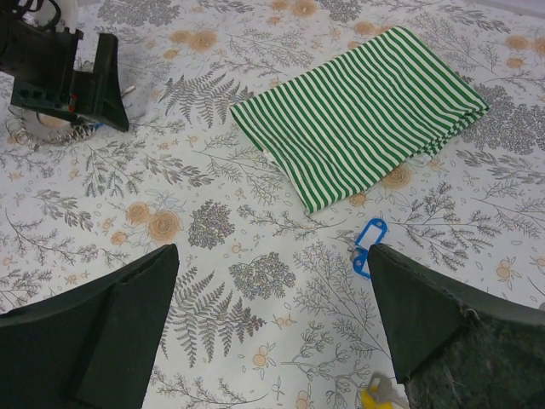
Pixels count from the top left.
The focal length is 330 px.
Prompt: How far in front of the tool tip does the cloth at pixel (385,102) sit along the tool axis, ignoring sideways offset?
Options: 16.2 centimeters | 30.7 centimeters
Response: 30.7 centimeters

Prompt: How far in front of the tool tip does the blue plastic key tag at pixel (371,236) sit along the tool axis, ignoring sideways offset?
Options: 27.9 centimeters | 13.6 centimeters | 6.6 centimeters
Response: 13.6 centimeters

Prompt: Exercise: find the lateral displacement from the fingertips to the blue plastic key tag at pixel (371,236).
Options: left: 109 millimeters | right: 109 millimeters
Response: right: 109 millimeters

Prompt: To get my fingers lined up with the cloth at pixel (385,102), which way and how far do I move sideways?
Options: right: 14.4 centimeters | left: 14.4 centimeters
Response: right: 14.4 centimeters

